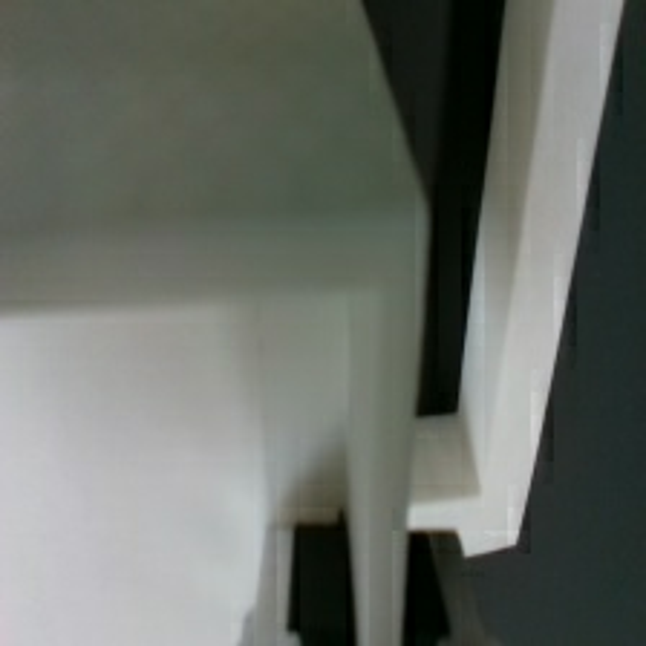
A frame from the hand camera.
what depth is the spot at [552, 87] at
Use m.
Close to 0.141 m.
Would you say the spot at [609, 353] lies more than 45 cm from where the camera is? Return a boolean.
false
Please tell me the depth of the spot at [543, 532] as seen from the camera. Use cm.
About 23.7 cm.
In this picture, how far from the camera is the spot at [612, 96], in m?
The depth is 0.168 m.
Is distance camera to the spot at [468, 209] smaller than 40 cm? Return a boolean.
true
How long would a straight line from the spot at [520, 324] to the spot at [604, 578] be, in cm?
roughly 14.5 cm
